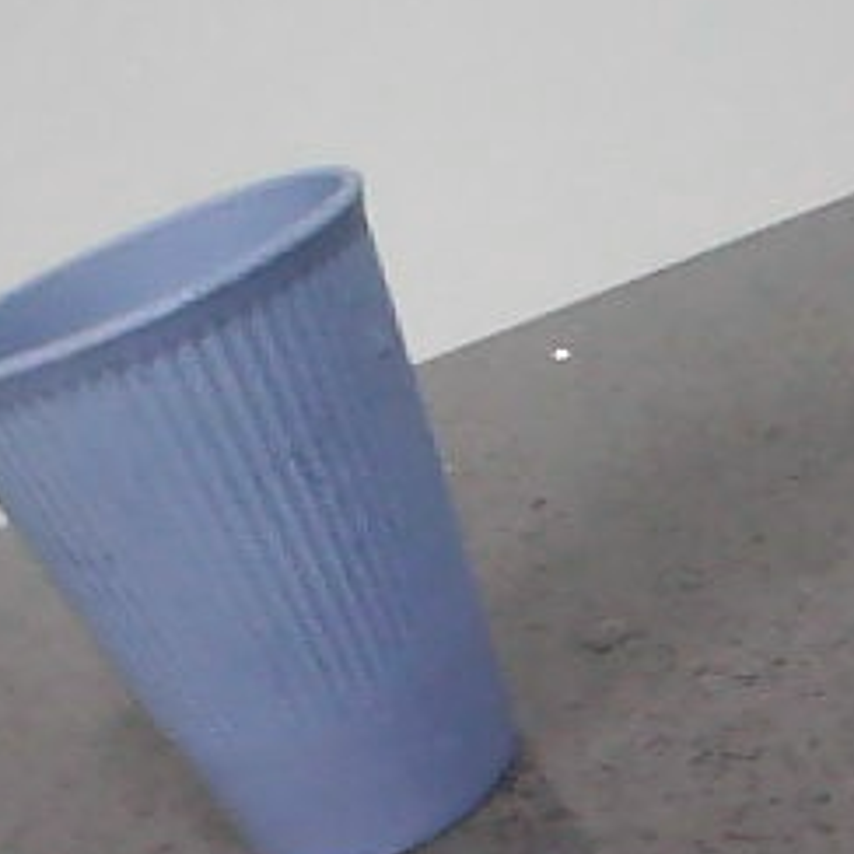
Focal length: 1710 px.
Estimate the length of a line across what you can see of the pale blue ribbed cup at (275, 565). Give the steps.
Physical span ≈ 12.9 cm
Edge pixels: (113, 241), (416, 846)
Apparent span = √((416 − 113)² + (846 − 241)²) = 677 px
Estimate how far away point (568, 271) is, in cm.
56.8
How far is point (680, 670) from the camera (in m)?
0.325
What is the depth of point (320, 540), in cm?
27.3
